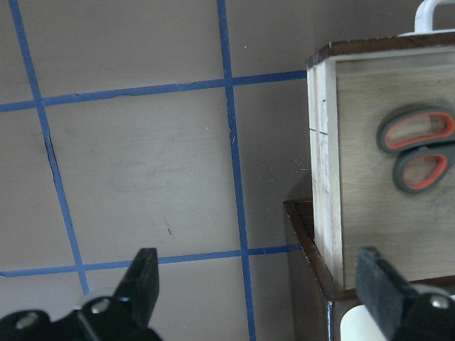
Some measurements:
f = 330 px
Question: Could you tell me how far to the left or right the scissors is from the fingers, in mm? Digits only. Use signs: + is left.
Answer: -162

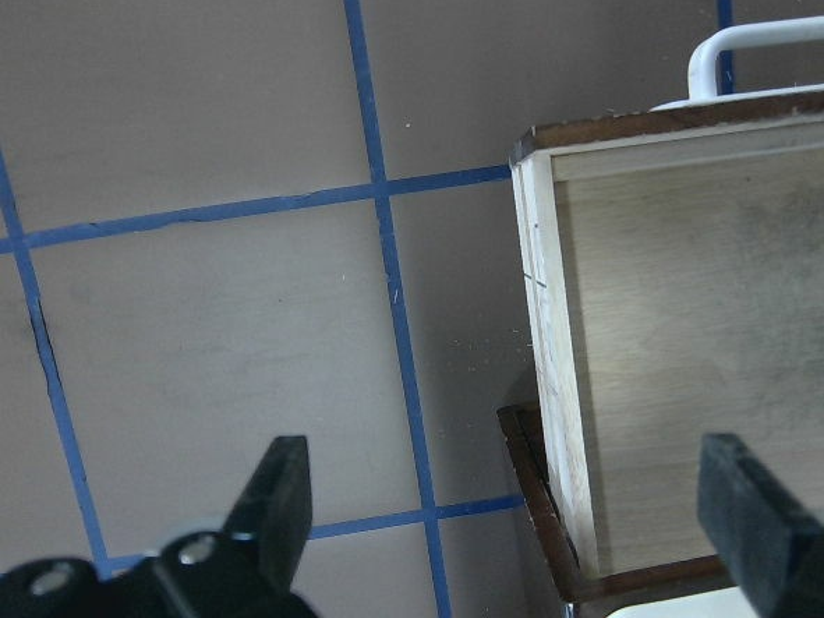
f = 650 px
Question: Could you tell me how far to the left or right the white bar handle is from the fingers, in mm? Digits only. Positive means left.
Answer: -114

